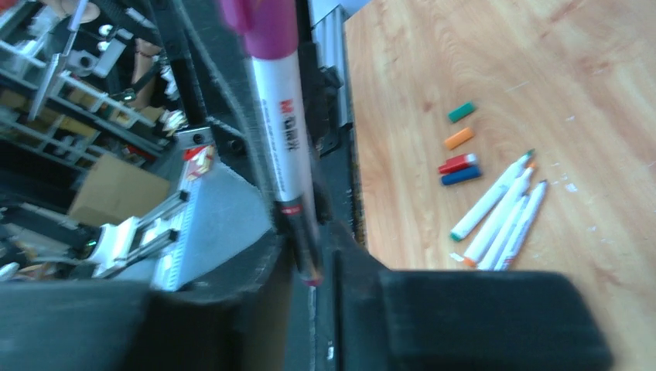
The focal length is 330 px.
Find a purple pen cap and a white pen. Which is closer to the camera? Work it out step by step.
Purple pen cap: at (261, 19), depth ≈ 6.9 cm
White pen: at (474, 216), depth ≈ 31.6 cm
Compare the depths: 6.9 < 31.6
Closer: purple pen cap
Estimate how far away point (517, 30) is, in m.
0.386
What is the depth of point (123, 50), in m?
0.777
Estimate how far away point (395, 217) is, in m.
0.389
